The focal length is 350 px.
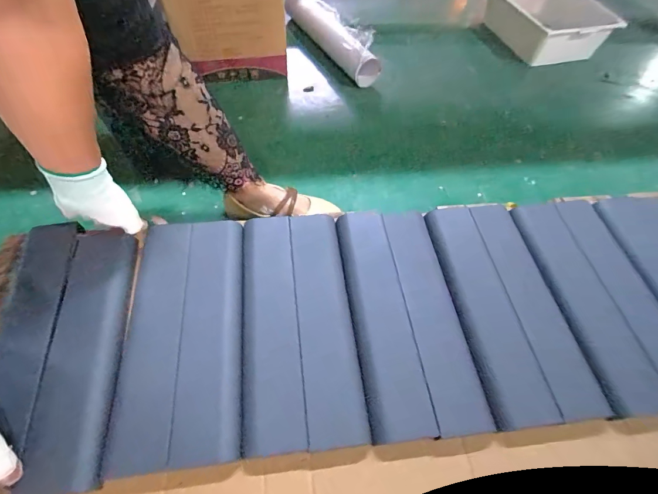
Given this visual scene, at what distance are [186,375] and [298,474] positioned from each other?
17.1cm

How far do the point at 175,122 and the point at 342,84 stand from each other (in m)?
0.71

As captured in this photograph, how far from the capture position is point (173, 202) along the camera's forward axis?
756 mm

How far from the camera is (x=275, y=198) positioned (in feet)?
2.22

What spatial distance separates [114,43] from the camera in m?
0.40

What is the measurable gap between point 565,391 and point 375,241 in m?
0.30

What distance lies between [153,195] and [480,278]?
660 millimetres

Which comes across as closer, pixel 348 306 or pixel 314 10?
pixel 348 306

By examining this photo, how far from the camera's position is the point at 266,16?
89.0 cm

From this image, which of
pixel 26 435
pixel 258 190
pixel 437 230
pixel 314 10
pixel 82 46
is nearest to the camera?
pixel 82 46

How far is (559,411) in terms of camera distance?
1.336 feet

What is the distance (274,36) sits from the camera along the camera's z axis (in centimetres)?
93.8

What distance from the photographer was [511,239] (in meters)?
0.54

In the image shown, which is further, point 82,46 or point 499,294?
point 499,294

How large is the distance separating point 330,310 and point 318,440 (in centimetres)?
15.9

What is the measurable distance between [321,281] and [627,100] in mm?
1289

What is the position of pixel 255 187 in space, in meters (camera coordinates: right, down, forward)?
(-0.135, -0.109, 0.642)

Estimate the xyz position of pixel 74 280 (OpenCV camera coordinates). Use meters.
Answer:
(-0.354, 0.047, 0.490)

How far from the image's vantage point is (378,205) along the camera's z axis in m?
0.76

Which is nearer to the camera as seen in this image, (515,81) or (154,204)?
(154,204)

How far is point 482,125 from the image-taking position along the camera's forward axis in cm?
114.3

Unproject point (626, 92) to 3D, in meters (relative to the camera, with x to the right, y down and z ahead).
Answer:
(0.987, -0.512, 1.167)

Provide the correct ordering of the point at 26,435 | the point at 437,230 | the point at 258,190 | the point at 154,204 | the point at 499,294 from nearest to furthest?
1. the point at 26,435
2. the point at 499,294
3. the point at 437,230
4. the point at 258,190
5. the point at 154,204
